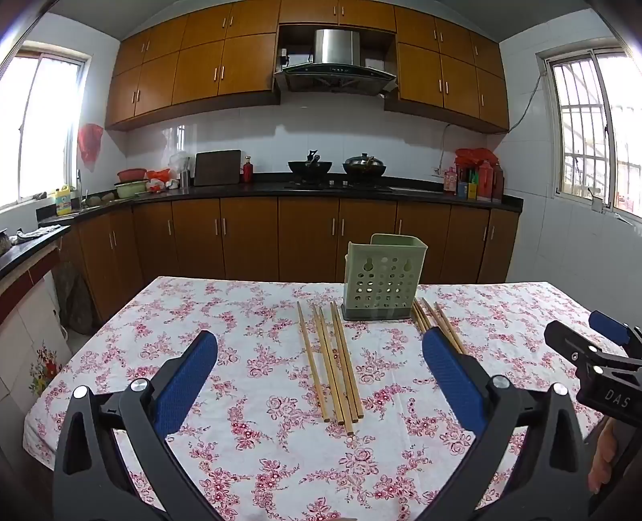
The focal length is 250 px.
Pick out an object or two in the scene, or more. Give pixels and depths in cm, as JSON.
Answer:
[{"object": "floral tablecloth", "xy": [257, 460], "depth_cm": 17.6}, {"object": "green perforated utensil holder", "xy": [379, 278], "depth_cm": 40.1}]

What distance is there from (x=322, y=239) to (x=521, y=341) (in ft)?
4.350

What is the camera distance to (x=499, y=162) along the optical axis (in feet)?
5.645

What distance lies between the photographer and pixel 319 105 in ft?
5.793

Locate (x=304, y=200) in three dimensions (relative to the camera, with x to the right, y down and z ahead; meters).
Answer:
(-0.097, -0.365, 1.487)

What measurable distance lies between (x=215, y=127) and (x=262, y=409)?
2.201 meters

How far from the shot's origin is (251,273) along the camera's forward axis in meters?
1.640

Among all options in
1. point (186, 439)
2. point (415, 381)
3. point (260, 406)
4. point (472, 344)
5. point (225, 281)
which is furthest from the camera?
point (225, 281)

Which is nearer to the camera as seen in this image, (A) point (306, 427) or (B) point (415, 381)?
(A) point (306, 427)

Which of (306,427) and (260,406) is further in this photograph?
(260,406)

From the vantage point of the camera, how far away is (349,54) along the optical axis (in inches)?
53.46

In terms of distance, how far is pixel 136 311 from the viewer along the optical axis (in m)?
0.381

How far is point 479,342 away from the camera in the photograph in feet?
1.153

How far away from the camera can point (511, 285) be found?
1.899 ft

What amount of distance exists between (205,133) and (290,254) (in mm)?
1364

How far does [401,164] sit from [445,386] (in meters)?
2.162

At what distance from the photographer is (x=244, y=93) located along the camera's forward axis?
1.402 m

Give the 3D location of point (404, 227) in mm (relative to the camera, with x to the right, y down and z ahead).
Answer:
(556, -217, 1566)
